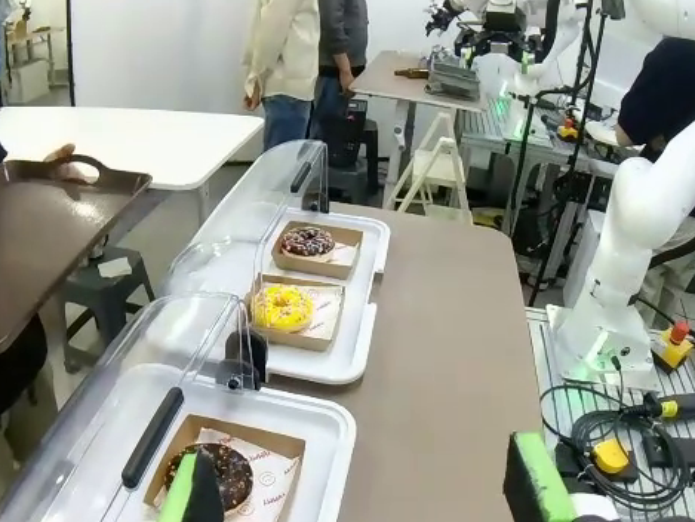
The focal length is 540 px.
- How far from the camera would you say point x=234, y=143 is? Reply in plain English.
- Estimated at 1.4 meters.
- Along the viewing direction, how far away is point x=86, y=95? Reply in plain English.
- Around 2.6 meters.
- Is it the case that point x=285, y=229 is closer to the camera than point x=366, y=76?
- Yes.
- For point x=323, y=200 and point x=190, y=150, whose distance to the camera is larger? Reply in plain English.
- The farther one is point x=190, y=150.
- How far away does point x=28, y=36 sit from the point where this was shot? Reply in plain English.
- About 2.9 meters.
